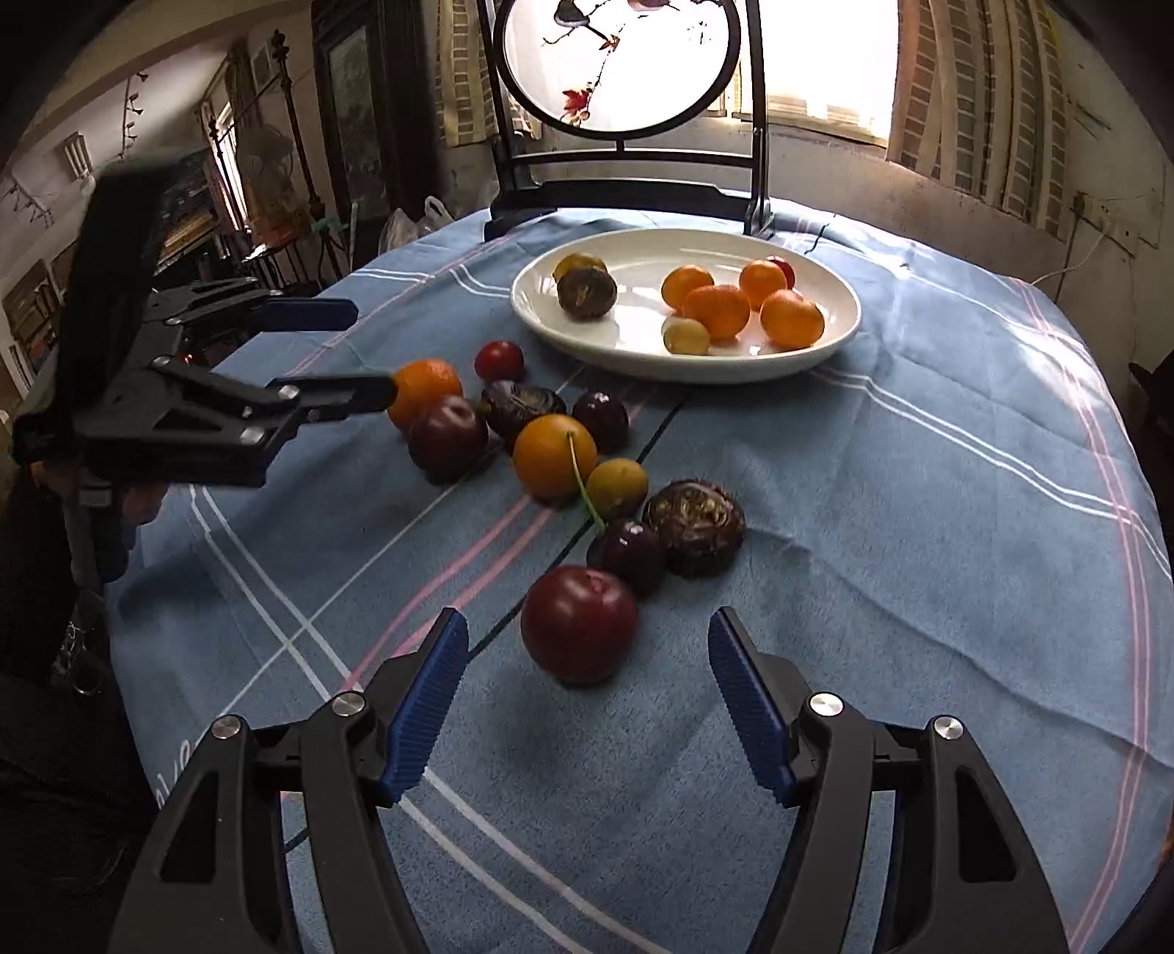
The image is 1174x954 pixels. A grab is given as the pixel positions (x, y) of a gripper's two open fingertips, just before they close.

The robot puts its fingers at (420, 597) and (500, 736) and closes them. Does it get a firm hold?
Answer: No

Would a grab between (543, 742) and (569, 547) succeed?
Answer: Yes

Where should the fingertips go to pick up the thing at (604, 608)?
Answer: [[497, 658], [668, 614]]

